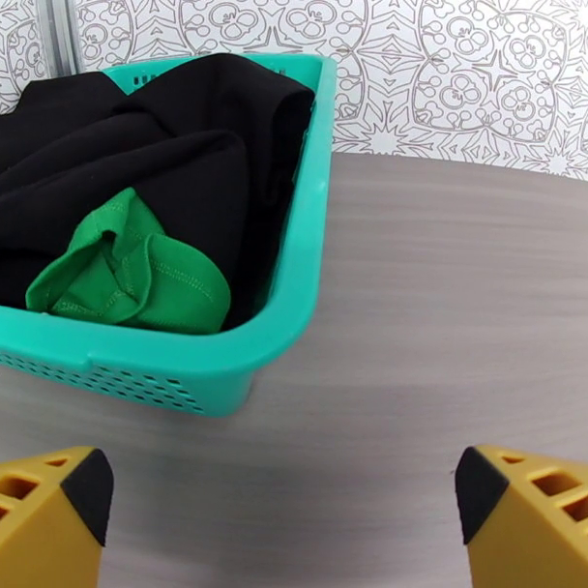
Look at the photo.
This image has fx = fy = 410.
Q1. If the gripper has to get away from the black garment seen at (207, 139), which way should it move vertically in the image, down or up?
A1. down

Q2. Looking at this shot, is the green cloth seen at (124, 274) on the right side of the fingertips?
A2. no

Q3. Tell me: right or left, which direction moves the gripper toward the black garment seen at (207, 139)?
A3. left

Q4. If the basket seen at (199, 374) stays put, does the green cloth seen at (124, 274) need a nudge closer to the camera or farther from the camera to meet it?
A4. closer

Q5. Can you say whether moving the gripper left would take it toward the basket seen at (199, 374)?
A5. yes

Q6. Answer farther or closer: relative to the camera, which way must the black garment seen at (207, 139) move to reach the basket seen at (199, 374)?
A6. closer

